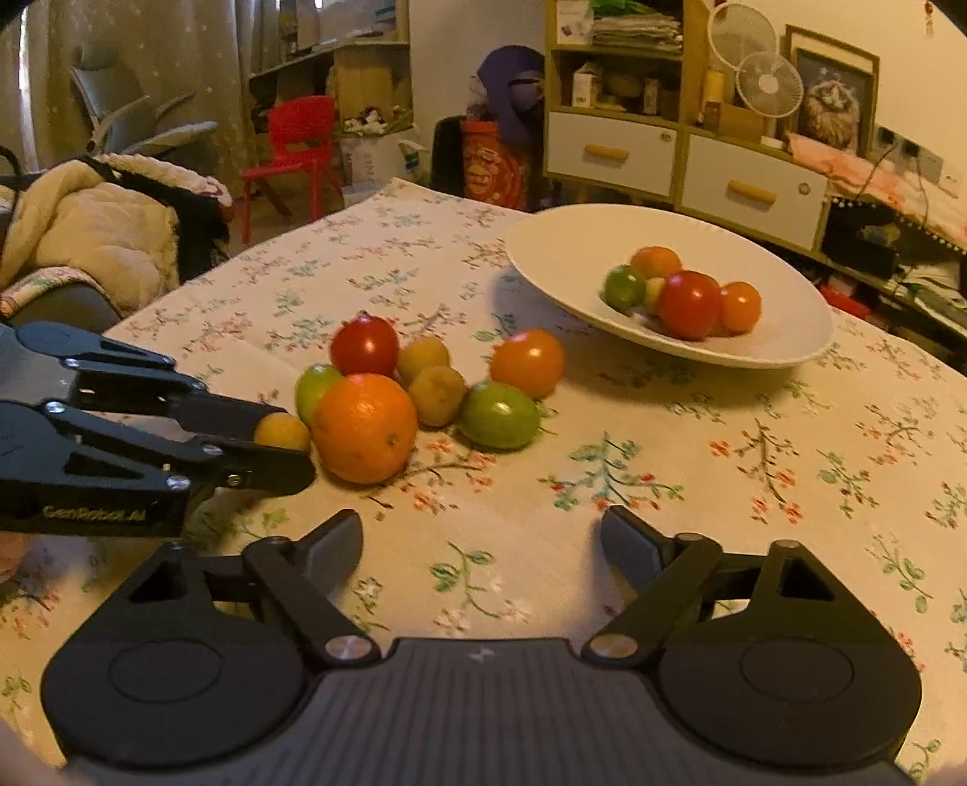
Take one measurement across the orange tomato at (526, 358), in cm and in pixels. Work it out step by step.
Actual size ~ 3.2 cm
Endpoints: (498, 346), (562, 375)
Size in the image = sqrt((562 - 498)**2 + (375 - 346)**2) = 70 px
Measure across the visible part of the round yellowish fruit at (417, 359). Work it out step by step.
Actual size ~ 2.5 cm
Endpoints: (397, 371), (444, 345)
Size in the image = sqrt((444 - 397)**2 + (371 - 345)**2) = 54 px
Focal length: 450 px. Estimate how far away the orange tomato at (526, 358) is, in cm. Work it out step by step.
Distance from the camera = focal length * actual size / size in the image = 450 * 3.2 / 70 = 20.6 cm
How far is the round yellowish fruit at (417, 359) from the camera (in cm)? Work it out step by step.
Distance from the camera = focal length * actual size / size in the image = 450 * 2.5 / 54 = 20.8 cm
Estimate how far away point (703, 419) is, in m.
0.191
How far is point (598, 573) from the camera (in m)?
0.139
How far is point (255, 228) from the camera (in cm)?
148.1
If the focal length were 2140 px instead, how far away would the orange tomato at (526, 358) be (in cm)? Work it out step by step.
Distance from the camera = focal length * actual size / size in the image = 2140 * 3.2 / 70 = 97.8 cm
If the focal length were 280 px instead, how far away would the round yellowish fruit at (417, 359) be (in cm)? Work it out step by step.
Distance from the camera = focal length * actual size / size in the image = 280 * 2.5 / 54 = 13.0 cm
